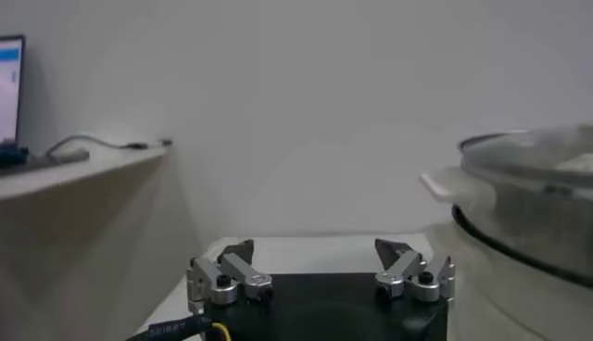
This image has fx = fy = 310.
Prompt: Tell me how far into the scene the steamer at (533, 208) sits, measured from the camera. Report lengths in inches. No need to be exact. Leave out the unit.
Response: 8

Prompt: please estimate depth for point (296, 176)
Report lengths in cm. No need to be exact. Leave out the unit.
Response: 63

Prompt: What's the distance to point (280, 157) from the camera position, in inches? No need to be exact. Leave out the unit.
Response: 25

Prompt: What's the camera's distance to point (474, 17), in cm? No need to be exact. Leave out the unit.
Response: 53

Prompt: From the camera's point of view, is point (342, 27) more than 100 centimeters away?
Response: No.

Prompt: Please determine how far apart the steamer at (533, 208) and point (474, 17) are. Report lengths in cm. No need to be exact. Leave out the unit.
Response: 46

